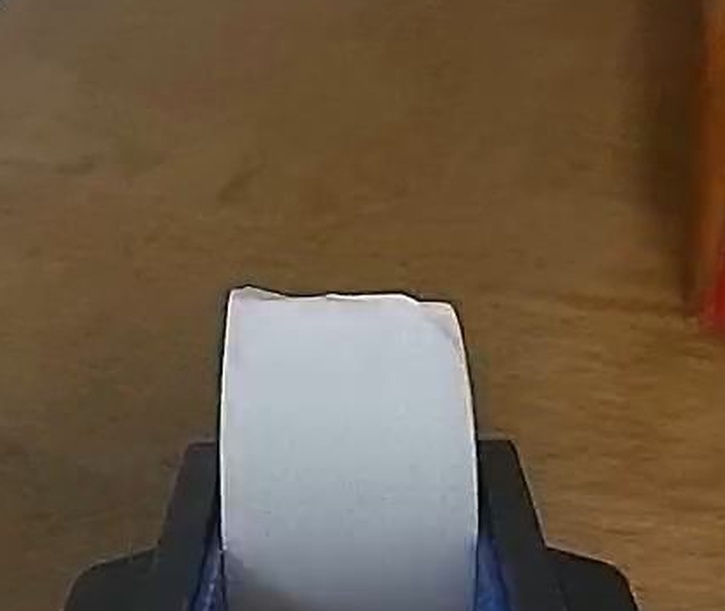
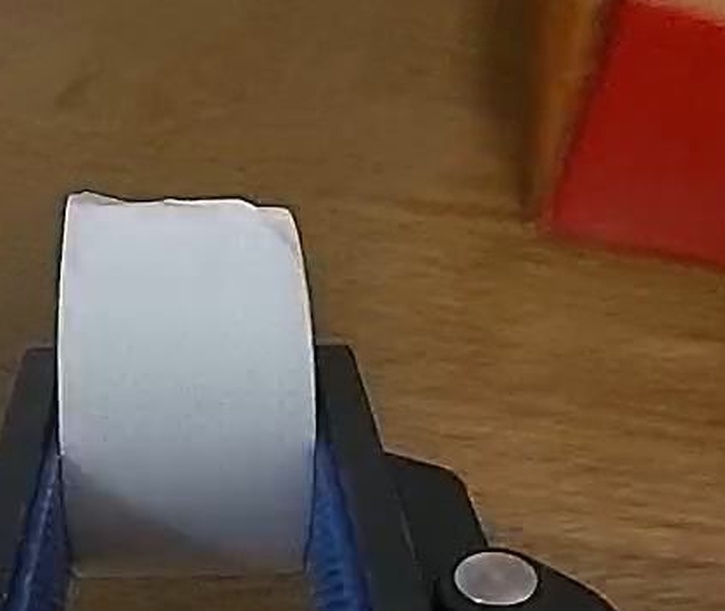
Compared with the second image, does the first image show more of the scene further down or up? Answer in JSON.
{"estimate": "up"}
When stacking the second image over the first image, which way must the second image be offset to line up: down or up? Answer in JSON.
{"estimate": "down"}
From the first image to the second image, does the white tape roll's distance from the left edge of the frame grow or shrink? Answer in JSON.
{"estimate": "shrink"}
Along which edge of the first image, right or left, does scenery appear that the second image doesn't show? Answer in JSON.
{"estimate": "left"}
